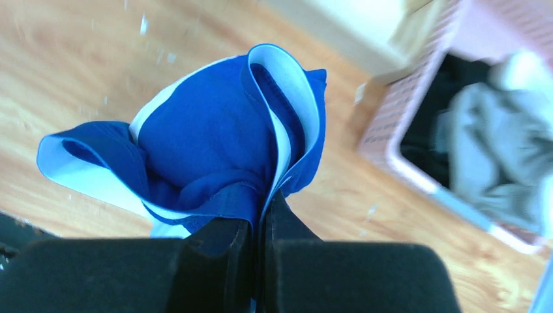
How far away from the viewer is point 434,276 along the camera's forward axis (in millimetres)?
31

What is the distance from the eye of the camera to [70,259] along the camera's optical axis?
0.032 m

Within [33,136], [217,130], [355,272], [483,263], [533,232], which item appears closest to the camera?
[355,272]

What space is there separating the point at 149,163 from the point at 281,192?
80 millimetres

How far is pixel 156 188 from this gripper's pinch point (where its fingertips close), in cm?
5.7

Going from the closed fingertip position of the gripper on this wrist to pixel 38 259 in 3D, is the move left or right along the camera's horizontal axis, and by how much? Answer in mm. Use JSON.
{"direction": "left", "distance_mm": 21}

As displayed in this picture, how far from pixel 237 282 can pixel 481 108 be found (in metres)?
0.315

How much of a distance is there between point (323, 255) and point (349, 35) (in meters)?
0.304

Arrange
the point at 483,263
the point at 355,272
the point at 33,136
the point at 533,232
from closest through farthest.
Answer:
the point at 355,272 → the point at 33,136 → the point at 533,232 → the point at 483,263

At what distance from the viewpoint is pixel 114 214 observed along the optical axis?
283 millimetres

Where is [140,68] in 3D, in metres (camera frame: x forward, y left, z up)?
(0.288, 0.138, 0.090)

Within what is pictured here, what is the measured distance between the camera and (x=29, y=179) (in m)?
0.267

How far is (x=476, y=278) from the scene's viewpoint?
37.8cm

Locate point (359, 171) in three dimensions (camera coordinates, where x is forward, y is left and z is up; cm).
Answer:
(34.1, -10.4, -2.0)

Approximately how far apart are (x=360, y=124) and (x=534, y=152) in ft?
0.626

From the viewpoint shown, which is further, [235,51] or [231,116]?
[235,51]

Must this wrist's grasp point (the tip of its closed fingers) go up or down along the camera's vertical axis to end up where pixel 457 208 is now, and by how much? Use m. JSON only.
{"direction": "down", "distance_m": 0.033}

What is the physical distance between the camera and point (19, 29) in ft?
0.869

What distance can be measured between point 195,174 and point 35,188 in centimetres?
22.9

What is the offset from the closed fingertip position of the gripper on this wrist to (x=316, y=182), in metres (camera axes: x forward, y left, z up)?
(0.180, -0.056, -0.013)

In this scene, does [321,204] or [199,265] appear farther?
[321,204]

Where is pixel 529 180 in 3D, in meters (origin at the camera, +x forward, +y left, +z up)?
(0.293, -0.270, -0.027)

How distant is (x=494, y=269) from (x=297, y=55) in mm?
395

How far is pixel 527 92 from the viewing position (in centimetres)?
30.1

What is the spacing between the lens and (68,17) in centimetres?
27.3

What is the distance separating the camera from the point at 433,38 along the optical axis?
0.963ft

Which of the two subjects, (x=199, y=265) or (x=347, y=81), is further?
(x=347, y=81)
